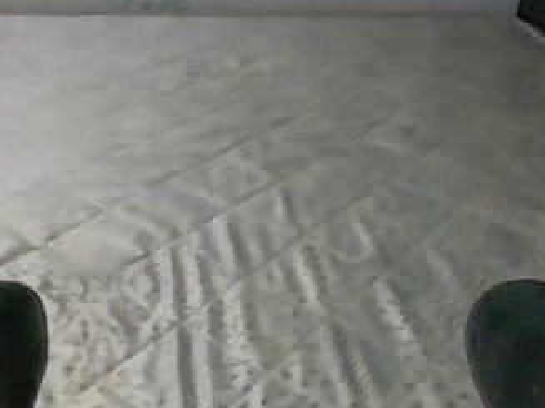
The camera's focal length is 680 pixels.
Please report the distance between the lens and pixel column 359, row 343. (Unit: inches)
Approx. 23.1 in.
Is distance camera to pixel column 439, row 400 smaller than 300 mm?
No.
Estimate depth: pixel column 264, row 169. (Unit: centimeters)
Approx. 84.3 cm.
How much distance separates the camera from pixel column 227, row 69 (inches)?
Approx. 43.8 in.
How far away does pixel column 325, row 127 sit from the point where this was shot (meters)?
Approx. 0.959 m.
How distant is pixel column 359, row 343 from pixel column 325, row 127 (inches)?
Approx. 17.2 in.
